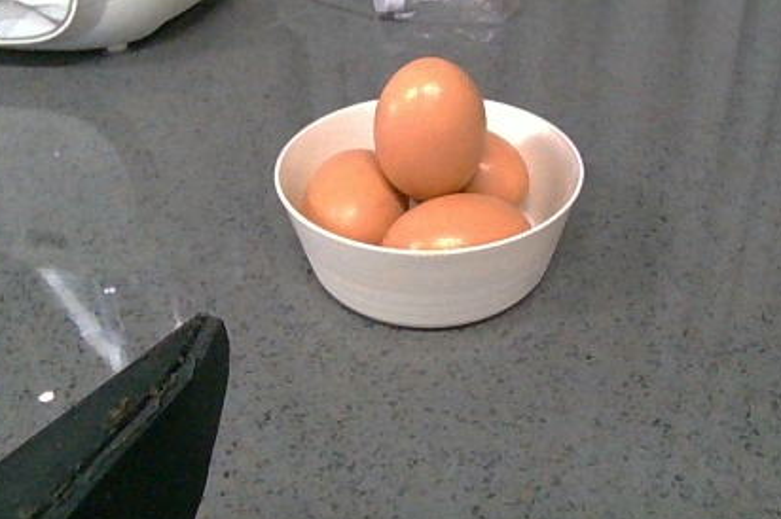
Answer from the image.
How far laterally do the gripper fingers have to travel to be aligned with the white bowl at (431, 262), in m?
0.018 m to the left

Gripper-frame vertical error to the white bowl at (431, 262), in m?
0.080 m down

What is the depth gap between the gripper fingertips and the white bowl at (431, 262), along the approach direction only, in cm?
approximately 12.4 cm

